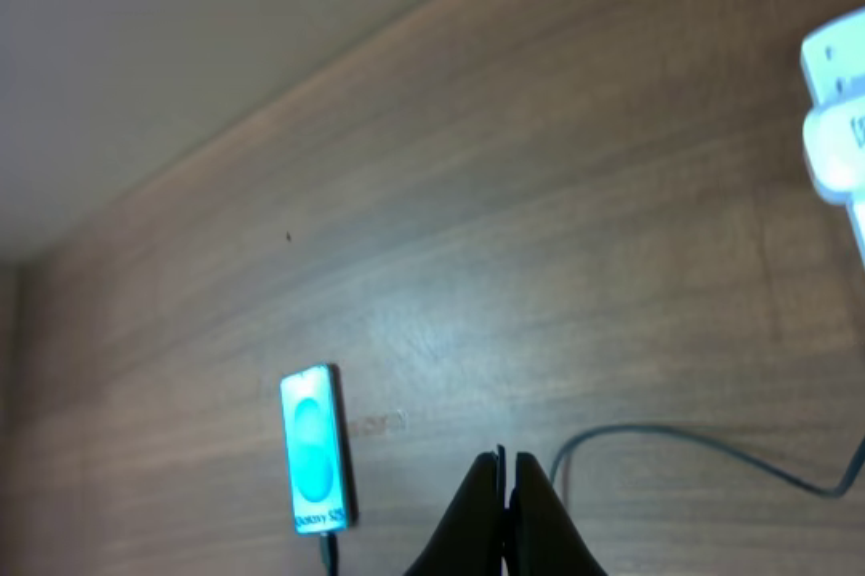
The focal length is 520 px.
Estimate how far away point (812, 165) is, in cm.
27.0
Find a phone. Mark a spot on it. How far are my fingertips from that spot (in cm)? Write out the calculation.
Where the fingertips would meet: at (506, 477), depth ≈ 9.5 cm
Phone: at (311, 391), depth ≈ 48.2 cm
Ahead = object depth - fingertip depth = 48.2 - 9.5 = 38.7 cm
Right of the fingertips ≈ -18.2 cm
Down from the fingertips ≈ 6.3 cm
Distance = sqrt(ahead^2 + right^2 + down^2) = sqrt(38.7^2 + (-18.2)^2 + 6.3^2) = 43.2 cm
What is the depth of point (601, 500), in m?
0.345
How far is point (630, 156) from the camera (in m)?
0.370
